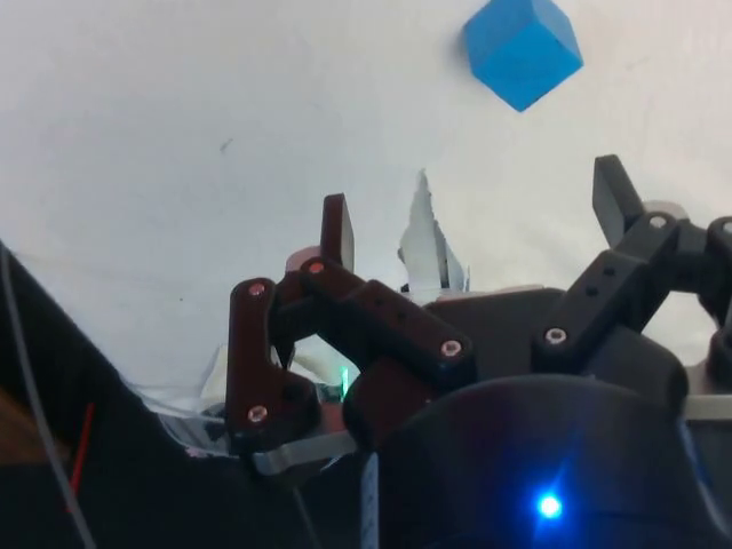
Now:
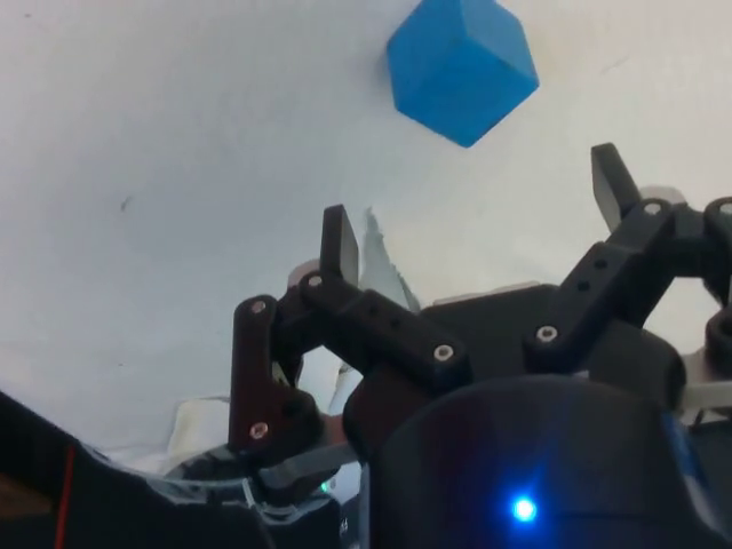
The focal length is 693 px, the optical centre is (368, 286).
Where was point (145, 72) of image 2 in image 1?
[271, 31]
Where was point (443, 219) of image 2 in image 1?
[482, 185]
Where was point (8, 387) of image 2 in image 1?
[76, 313]
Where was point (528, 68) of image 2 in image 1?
[576, 50]
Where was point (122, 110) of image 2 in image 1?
[244, 61]
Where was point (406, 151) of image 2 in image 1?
[462, 120]
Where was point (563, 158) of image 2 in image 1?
[587, 139]
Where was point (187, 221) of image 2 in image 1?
[271, 166]
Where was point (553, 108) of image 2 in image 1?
[585, 93]
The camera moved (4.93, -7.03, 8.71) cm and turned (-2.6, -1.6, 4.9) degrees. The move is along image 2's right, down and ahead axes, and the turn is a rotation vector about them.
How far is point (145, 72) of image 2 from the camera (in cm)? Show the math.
Same point in image 1: (271, 31)
Lens distortion: small
With the camera's turn undone = (271, 31) rotated by (2.6, 1.6, -4.9) degrees = (266, 4)
Parallax in x = 266 - 145 = 121 px
Pixels from centre = 266 - 368 = -102 px
Depth = (focal length * move right - pixels from centre * move ahead) / parallax = (693 * 4.93 - (-102) * 8.71) / 121 = (3416.49 - (-888.42)) / 121 = 4304.91 / 121 = 35.6 cm
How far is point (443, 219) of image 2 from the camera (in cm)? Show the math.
Same point in image 1: (482, 185)
Lens distortion: small
With the camera's turn undone = (482, 185) rotated by (2.6, 1.6, -4.9) degrees = (492, 142)
Parallax in y = 142 - 219 = -77 px
Pixels from centre = 142 - 286 = -144 px
Depth = (focal length * move down - pixels from centre * move ahead) / parallax = (693 * (-7.03) - (-144) * 8.71) / (-77) = (-4871.79 - (-1254.24)) / (-77) = -3617.55 / (-77) = 47.0 cm
